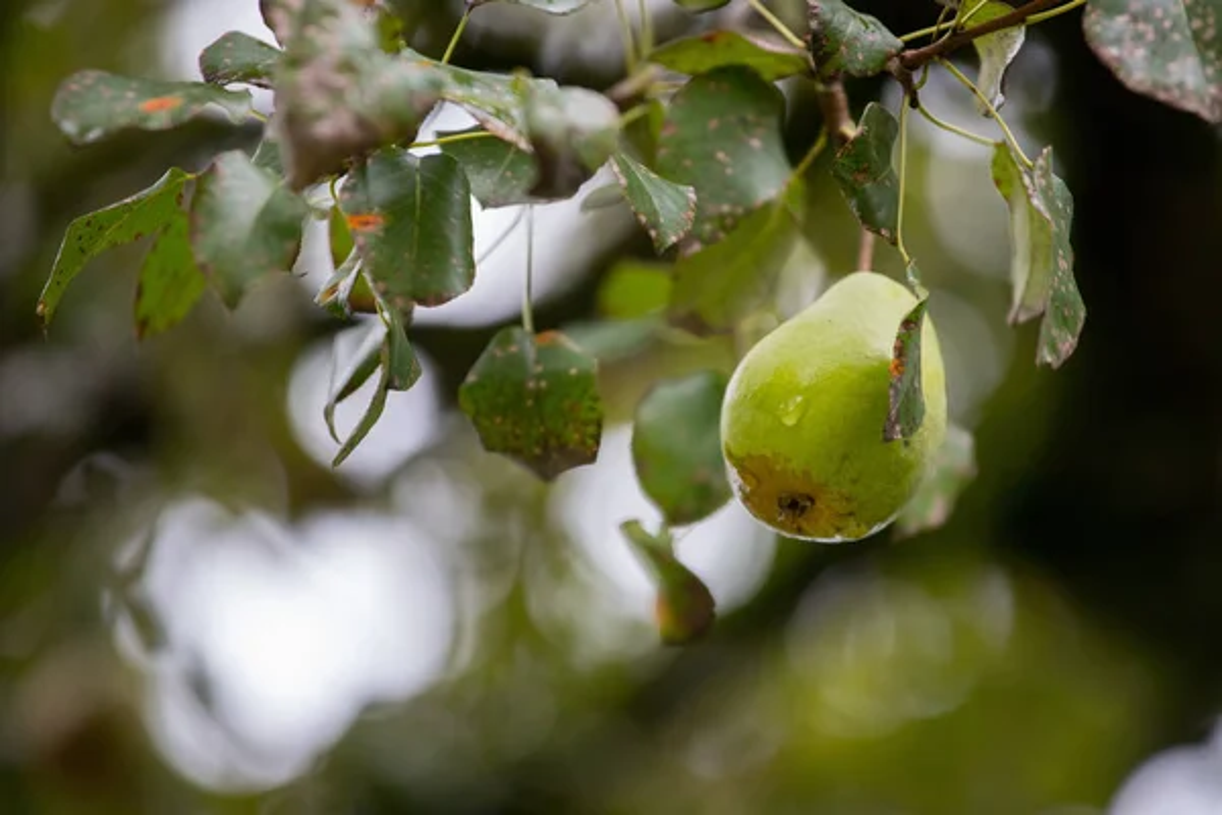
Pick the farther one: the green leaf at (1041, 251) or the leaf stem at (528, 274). leaf stem
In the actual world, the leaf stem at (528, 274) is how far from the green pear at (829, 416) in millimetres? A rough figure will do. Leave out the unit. 129
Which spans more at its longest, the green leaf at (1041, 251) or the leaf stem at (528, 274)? green leaf
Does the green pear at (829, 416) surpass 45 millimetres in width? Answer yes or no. yes
